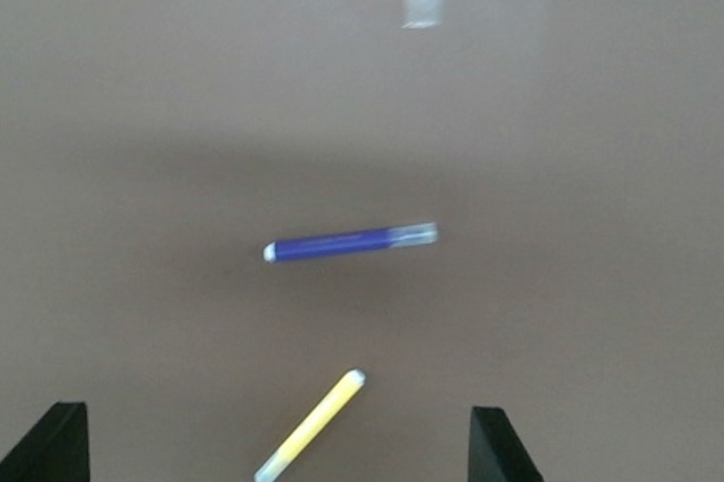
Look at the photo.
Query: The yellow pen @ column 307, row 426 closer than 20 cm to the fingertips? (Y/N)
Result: N
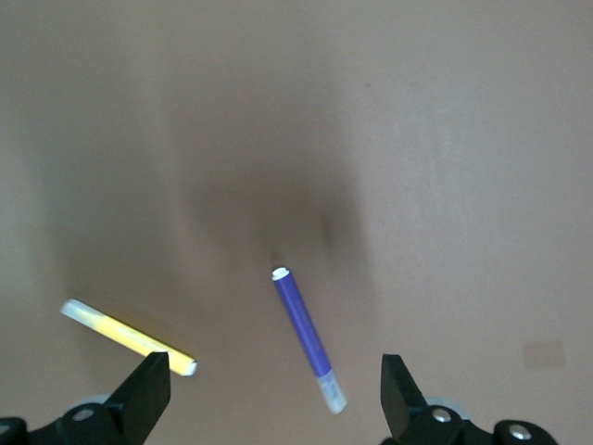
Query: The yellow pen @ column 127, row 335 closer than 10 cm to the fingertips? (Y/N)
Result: N
